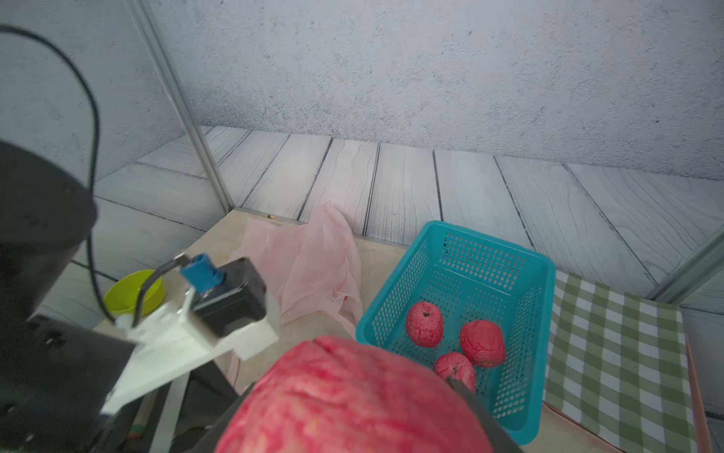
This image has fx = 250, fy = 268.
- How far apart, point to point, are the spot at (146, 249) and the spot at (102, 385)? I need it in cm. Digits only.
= 66.8
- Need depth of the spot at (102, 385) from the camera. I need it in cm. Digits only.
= 13.1
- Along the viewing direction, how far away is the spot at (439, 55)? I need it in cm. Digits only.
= 46.1
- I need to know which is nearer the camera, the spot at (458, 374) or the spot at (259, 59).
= spot at (458, 374)
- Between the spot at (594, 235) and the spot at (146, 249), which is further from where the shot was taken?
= spot at (146, 249)
